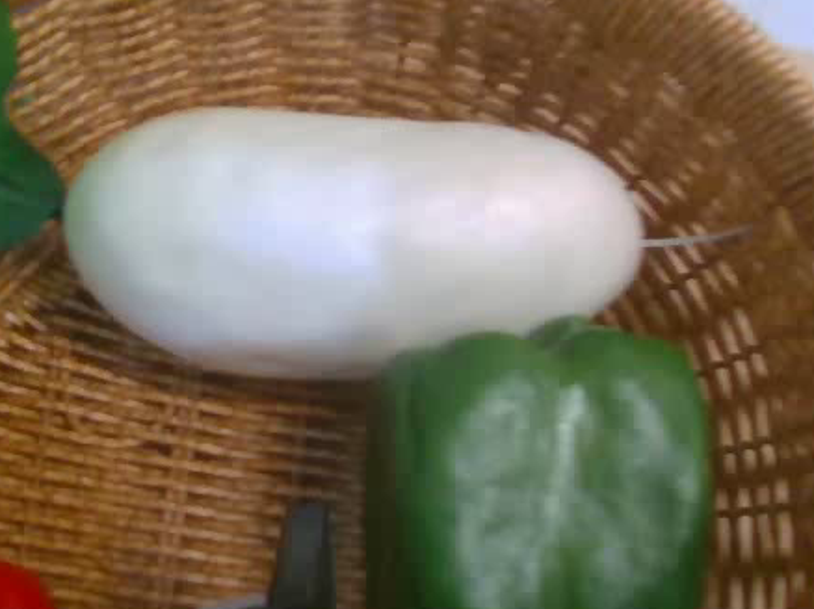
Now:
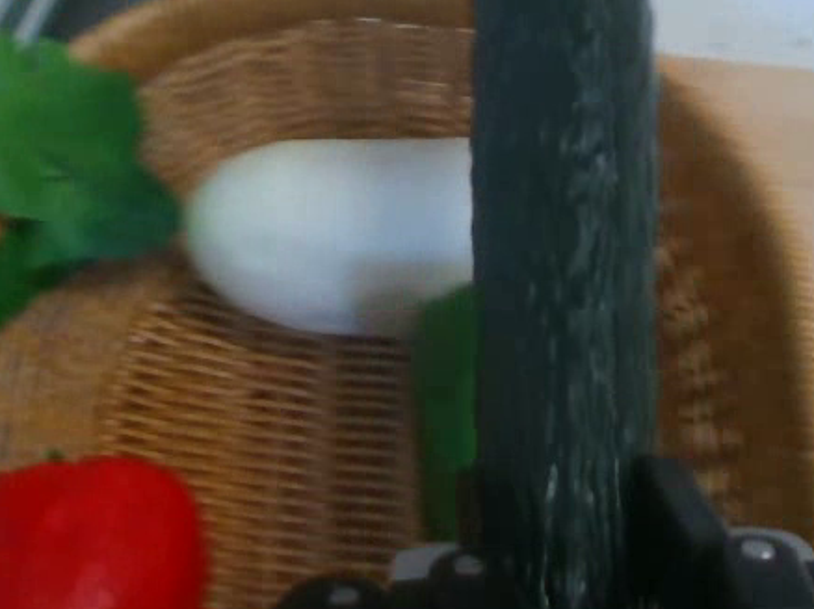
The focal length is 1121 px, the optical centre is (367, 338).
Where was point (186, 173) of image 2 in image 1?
[73, 139]
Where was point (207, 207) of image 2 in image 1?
[98, 189]
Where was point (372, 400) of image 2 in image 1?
[305, 465]
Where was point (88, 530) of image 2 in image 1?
out of view
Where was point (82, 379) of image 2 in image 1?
out of view
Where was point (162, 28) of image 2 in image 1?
out of view
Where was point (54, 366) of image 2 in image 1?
out of view
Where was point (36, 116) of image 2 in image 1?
out of view
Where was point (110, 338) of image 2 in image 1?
out of view
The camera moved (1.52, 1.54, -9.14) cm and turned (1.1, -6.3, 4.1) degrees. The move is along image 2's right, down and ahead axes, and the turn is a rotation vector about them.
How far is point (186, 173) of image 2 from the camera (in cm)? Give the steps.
Match in image 1: (73, 139)
Lens distortion: small
Without the rotation = (73, 139) rotated by (-1.1, 6.3, -4.1) degrees = (190, 182)
Disparity in y = 182 - 173 = 9 px, too small to triangulate
Depth by eye ~ 36.7 cm
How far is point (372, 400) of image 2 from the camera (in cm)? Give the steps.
Match in image 1: (305, 465)
Lens distortion: small
Without the rotation = (305, 465) rotated by (-1.1, 6.3, -4.1) degrees = (438, 487)
Disparity in y = 487 - 400 = 87 px
Pixels from centre = 487 - 338 = 149 px
Depth = (focal length * move down - pixels from centre * move ahead) / disparity = (1121 * 1.54 - 149 * (-9.14)) / 87 = (1726.34 - (-1361.86)) / 87 = 3088.2 / 87 = 35.5 cm
